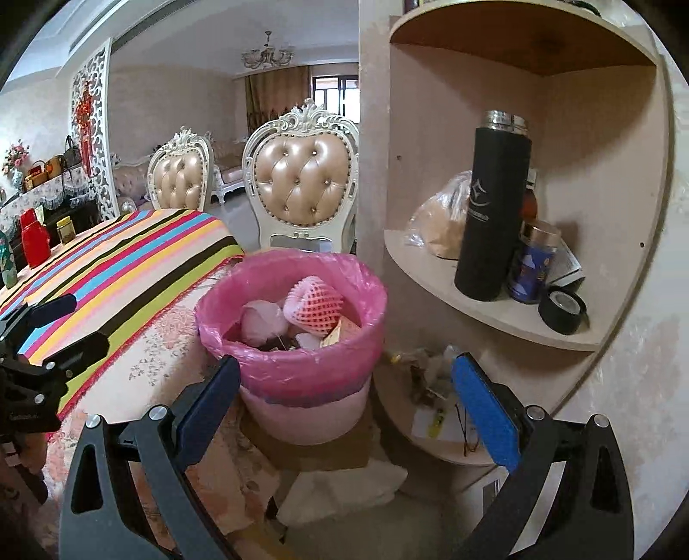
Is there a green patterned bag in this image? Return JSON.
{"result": false}
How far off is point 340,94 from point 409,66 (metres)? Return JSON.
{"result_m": 5.172}
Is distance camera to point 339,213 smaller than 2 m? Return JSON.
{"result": true}
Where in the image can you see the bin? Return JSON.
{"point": [297, 340]}
